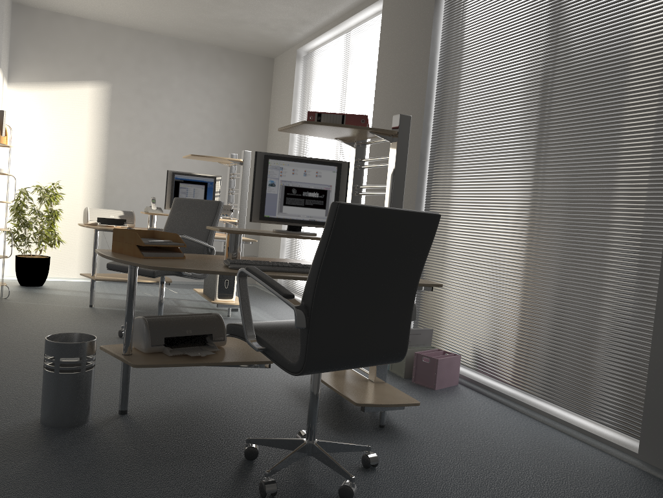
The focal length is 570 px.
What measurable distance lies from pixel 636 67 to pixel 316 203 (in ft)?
5.65

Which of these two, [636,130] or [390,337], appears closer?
[390,337]

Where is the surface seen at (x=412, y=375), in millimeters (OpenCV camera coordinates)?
(517, 805, 3650)

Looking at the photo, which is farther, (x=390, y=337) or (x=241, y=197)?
(x=241, y=197)

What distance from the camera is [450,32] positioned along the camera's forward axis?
419cm

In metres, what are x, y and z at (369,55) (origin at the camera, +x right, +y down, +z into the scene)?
(0.35, -1.80, 5.34)

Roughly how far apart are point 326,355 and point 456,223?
231cm

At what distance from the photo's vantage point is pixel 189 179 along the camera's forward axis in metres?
5.56

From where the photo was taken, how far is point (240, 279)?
7.08 feet

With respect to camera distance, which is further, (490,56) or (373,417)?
(490,56)

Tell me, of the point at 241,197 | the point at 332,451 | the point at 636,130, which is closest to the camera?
the point at 332,451

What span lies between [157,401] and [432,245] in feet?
7.40

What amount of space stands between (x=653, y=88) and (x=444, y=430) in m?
1.92

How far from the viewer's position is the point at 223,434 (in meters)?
2.54

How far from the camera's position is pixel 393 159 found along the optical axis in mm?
3024

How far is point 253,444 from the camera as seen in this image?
232cm

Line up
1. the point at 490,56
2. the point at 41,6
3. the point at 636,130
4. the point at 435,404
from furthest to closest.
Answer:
the point at 41,6 > the point at 490,56 > the point at 435,404 > the point at 636,130

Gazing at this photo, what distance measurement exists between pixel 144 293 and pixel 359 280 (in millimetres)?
4773

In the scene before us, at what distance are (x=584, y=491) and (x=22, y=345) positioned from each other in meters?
3.34

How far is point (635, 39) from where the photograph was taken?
9.25ft

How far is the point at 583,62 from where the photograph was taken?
10.2ft

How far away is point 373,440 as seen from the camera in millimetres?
2623

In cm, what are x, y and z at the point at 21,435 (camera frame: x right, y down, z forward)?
(-127, 76, 234)
